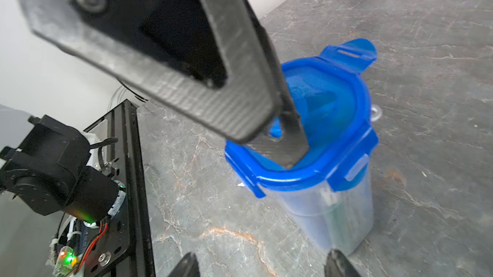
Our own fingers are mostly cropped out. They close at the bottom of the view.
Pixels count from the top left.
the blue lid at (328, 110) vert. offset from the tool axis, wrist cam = up 3.6 cm
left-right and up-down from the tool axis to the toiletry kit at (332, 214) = right 4.4 cm; down 3.1 cm
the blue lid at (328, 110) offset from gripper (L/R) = right 3.5 cm
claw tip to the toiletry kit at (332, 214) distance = 7.7 cm
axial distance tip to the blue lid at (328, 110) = 5.9 cm
